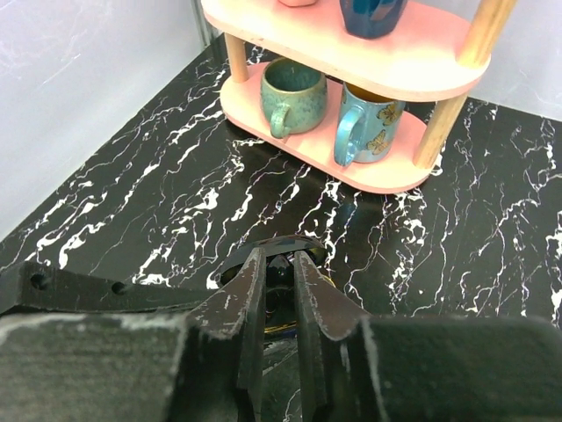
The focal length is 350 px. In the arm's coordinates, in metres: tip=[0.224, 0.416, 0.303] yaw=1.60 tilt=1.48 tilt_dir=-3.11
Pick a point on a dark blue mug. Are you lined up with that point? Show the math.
Dark blue mug: at (370, 19)
Where the gripper would land, going straight down: (281, 267)
Offset right in the picture ≈ 0.093 m
Offset up in the picture ≈ 0.320 m
Picture right, in the arm's axes = (cos(yaw), sin(yaw)) = (cos(1.60), sin(1.60)) = (-0.029, 1.000)
Picture up, in the arm's axes = (-sin(yaw), cos(yaw)) = (-1.000, -0.029)
Move = offset right × picture right + offset up × picture up = 0.093 × (-0.029, 1.000) + 0.320 × (-1.000, -0.029) = (-0.323, 0.084) m
Target = tip + move = (0.224, 0.416) + (-0.323, 0.084) = (-0.099, 0.500) m
Distance to move = √((-0.323)² + 0.084²) = 0.334 m
Lined up (within 0.02 m)? 0.334 ≥ 0.02, so no
